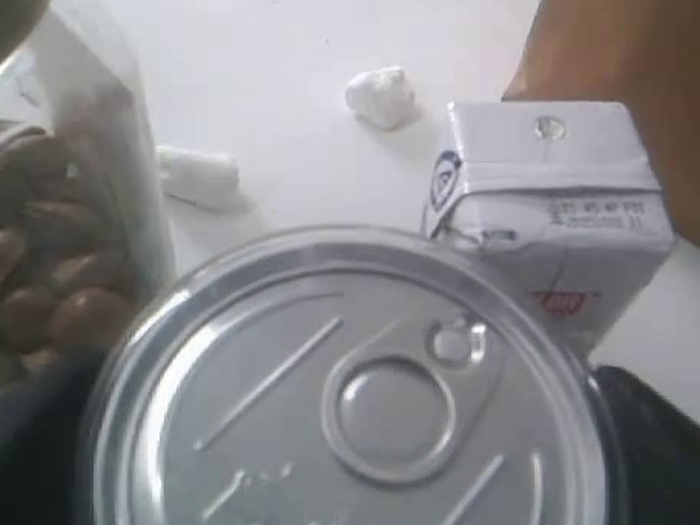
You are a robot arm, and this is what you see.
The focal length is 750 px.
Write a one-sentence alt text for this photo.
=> A close-up of a silver can lid with a ring pull, with a small drink carton, two white lumps and a clear package of brown items behind it.
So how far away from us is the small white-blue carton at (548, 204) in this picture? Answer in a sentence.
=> The z-distance from the camera to the small white-blue carton at (548, 204) is 157 millimetres.
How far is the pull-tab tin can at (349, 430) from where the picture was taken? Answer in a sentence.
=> Along the camera's viewing axis, the pull-tab tin can at (349, 430) is 92 millimetres out.
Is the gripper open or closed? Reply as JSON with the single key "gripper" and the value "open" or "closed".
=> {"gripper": "open"}
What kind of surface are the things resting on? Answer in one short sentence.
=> They are resting on a plain white surface.
